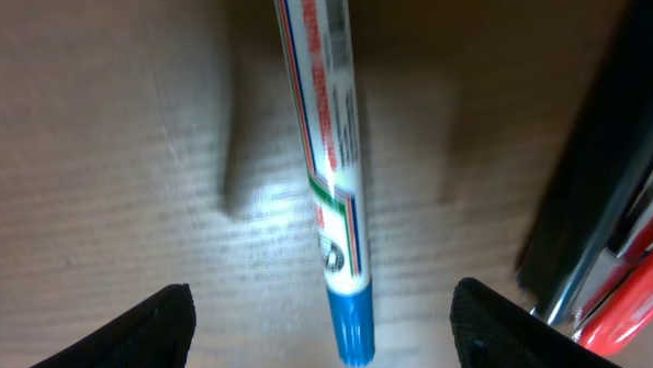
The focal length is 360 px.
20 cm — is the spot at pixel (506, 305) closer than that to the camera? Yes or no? Yes.
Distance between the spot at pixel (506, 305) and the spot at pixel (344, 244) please 42 mm.
